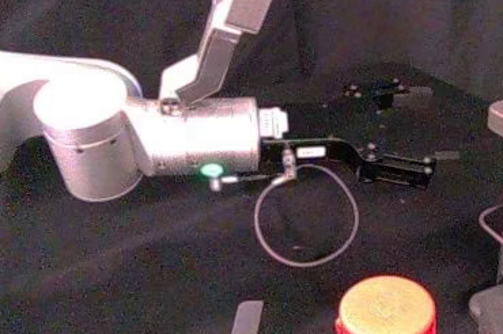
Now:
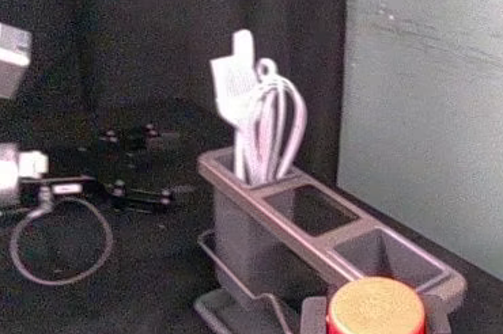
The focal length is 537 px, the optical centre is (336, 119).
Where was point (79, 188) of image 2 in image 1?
[324, 151]
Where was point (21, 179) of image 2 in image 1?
[262, 139]
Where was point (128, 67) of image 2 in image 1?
[344, 29]
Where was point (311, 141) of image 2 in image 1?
out of view
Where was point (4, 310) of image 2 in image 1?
[247, 290]
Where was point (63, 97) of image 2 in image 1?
[281, 63]
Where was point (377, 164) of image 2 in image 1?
out of view
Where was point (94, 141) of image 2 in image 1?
[336, 97]
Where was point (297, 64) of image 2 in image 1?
out of view
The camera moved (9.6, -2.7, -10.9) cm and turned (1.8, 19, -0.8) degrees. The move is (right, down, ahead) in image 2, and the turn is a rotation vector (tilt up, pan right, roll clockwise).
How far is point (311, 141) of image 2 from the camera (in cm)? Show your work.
Match in image 1: out of view, so can't triangulate
Depth ≈ 112.6 cm
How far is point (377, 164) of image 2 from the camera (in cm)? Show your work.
Match in image 1: out of view, so can't triangulate
Depth ≈ 109.7 cm
